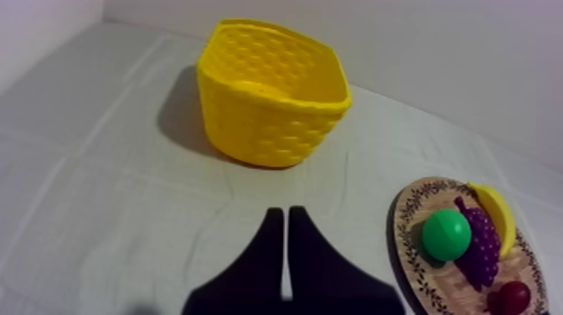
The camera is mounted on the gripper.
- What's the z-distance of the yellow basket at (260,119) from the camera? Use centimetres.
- roughly 36.3 cm
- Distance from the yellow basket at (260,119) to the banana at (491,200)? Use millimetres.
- roughly 429 mm
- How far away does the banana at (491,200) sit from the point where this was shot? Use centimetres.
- roughly 48.4 cm
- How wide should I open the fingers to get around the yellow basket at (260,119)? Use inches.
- roughly 7.0 in
